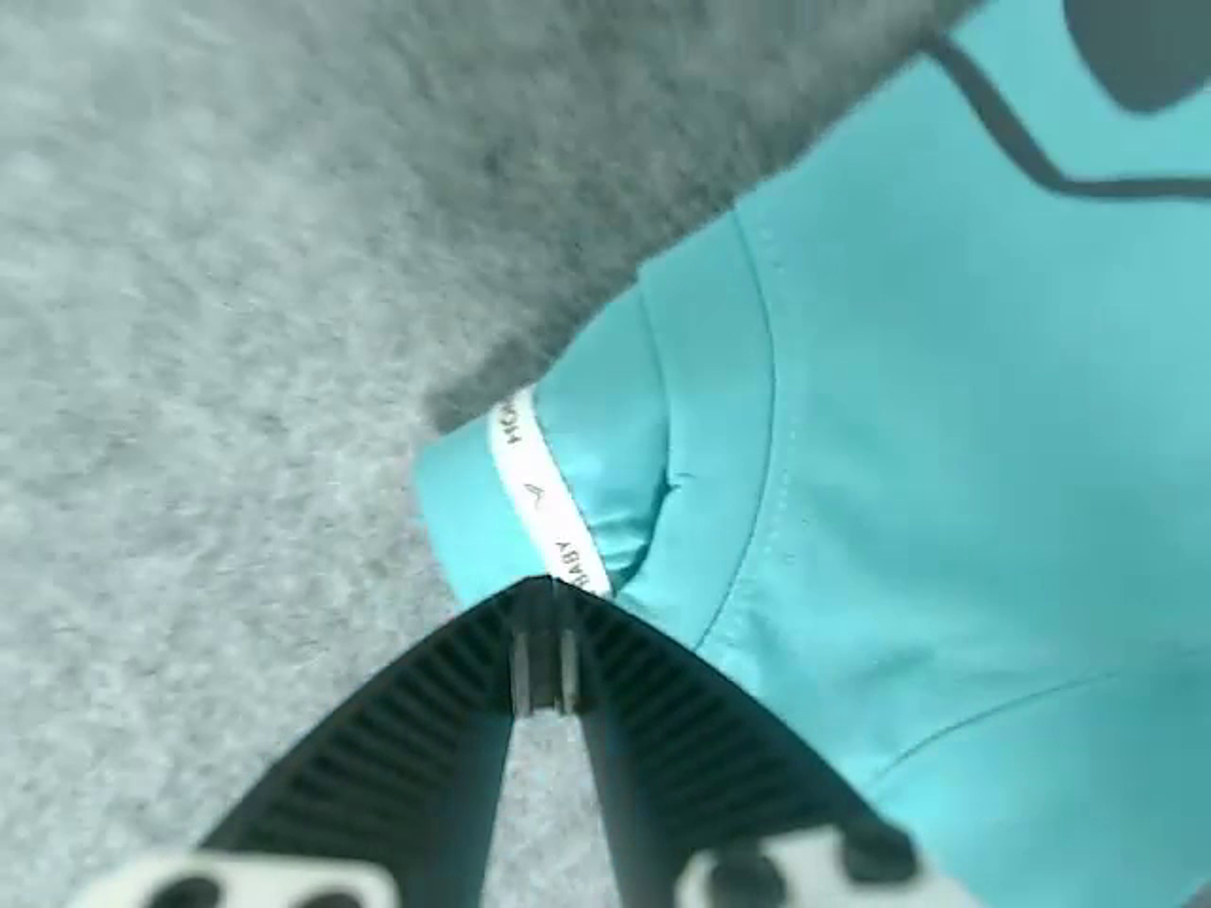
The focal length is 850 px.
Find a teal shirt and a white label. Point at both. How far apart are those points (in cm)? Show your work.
Teal shirt: at (909, 471), depth ≈ 16.7 cm
White label: at (536, 498), depth ≈ 17.4 cm
Difference across the image ≈ 7.4 cm
Depth difference = 17.4 − 16.7 = 0.7 cm
Total distance = √(difference across the image² + depth difference²) = √(7.4² + 0.7²) = 7.4 cm
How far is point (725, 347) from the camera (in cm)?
16.4
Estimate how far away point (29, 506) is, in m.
0.188
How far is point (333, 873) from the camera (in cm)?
7.7
